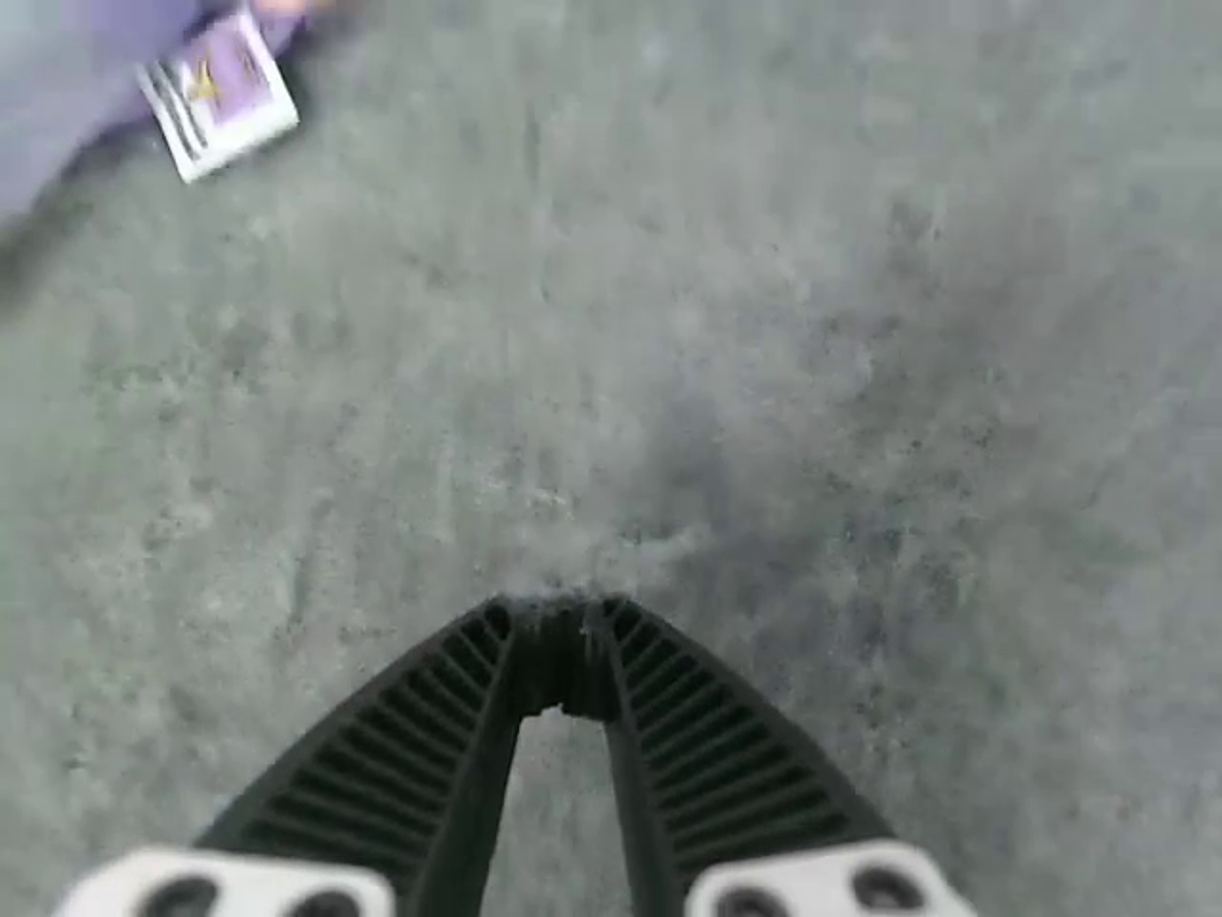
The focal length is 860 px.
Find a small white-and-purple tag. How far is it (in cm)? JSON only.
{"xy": [216, 90], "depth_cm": 21.0}
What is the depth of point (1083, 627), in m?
0.177
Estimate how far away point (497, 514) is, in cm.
17.8
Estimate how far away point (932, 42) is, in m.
0.231
